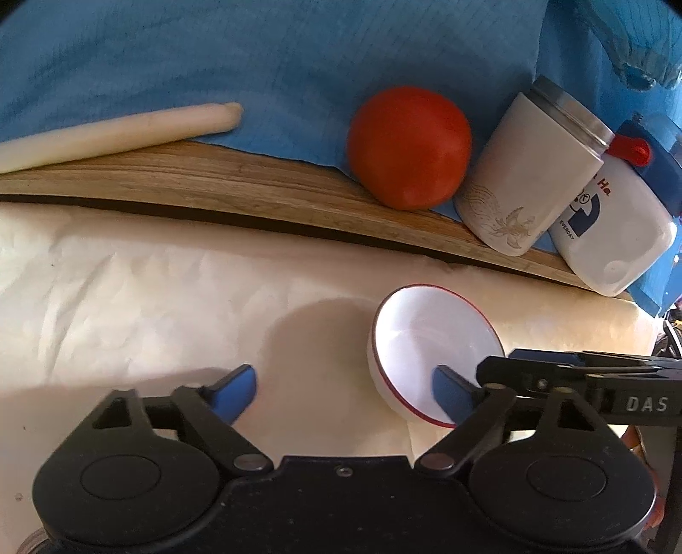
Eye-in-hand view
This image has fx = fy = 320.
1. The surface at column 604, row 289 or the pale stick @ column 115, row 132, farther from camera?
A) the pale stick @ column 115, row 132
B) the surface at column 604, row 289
B) the surface at column 604, row 289
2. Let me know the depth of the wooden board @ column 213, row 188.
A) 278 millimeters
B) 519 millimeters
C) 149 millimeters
C) 149 millimeters
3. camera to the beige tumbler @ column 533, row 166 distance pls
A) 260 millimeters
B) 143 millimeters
B) 143 millimeters
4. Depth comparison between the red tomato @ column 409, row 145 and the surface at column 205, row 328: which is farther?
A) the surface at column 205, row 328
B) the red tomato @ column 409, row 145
A) the surface at column 205, row 328
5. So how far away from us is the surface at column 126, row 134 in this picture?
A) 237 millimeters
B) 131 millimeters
B) 131 millimeters
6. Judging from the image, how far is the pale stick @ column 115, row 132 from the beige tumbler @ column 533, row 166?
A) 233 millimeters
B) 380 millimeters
A) 233 millimeters
